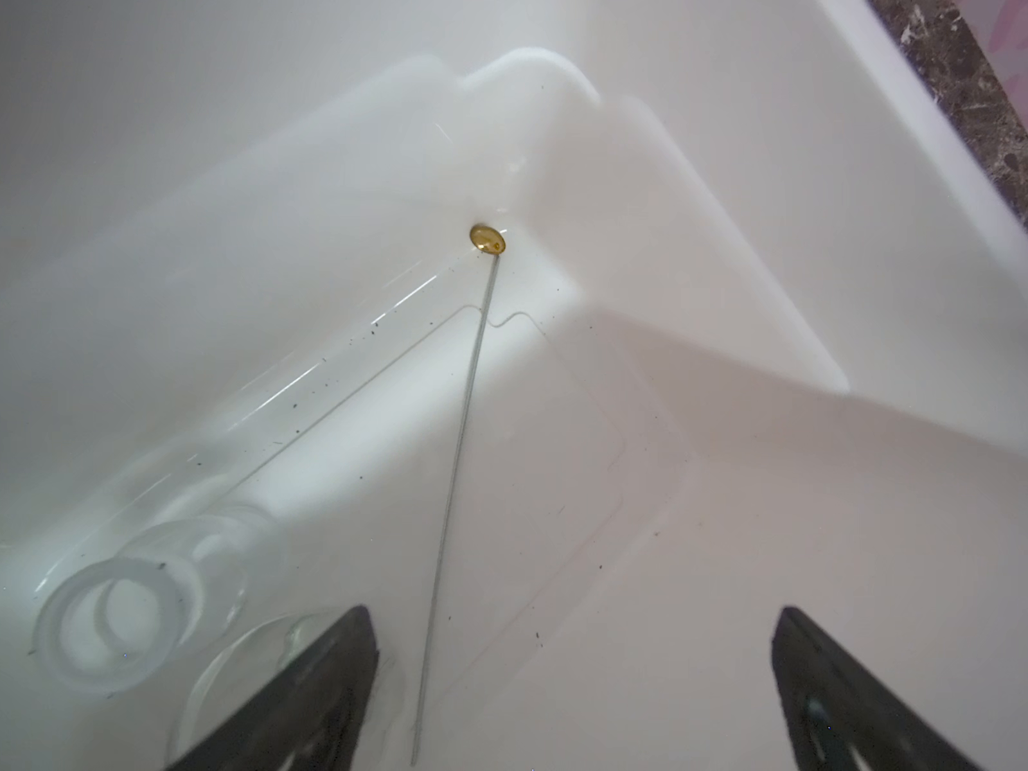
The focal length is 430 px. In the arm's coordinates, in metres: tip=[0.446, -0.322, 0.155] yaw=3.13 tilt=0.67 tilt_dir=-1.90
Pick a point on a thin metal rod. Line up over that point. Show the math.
Thin metal rod: pixel (481, 309)
Spot straight below the gripper: (503, 534)
Gap right in the image ≈ -0.014 m
Gap up in the image ≈ 0.114 m
Image right, in the arm's axes = (cos(yaw), sin(yaw)) = (cos(3.13), sin(3.13)) = (-1.000, 0.012)
Image up, in the arm's axes = (-sin(yaw), cos(yaw)) = (-0.012, -1.000)
Move = gap right · image right + gap up · image up = -0.014 · (-1.000, 0.012) + 0.114 · (-0.012, -1.000) = (0.013, -0.114) m
Goal = tip + move = (0.446, -0.322) + (0.013, -0.114) = (0.459, -0.436) m
Length of the move = √(0.013² + (-0.114)²) = 0.115 m
Lined up to begin with (within 0.02 m)? 0.115 ≥ 0.02, so no
